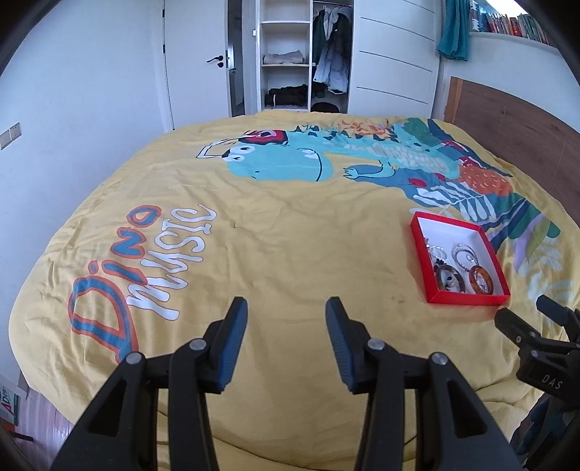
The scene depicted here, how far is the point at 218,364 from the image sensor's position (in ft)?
0.22

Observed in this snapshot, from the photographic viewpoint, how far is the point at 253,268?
0.36 meters

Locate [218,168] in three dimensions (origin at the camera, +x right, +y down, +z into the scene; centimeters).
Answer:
(-20.6, -22.8, 62.1)

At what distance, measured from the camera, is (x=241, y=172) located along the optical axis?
0.60 m

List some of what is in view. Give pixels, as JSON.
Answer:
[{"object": "floor", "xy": [32, 416]}]

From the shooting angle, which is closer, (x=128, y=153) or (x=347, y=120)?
(x=347, y=120)

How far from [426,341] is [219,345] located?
307mm

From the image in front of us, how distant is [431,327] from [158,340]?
39.8 cm

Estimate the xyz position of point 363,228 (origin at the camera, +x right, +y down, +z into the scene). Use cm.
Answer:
(15.9, -3.3, 44.1)

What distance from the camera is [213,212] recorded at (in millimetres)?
465

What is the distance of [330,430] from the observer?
18.0cm

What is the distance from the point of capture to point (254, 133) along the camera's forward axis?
0.87m

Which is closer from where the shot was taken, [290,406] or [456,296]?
[290,406]

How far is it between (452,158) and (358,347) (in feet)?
3.34

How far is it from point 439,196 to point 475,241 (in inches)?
7.02

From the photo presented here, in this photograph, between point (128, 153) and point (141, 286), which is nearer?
point (141, 286)

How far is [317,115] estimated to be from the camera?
1104mm

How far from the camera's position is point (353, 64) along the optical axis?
1.14 m
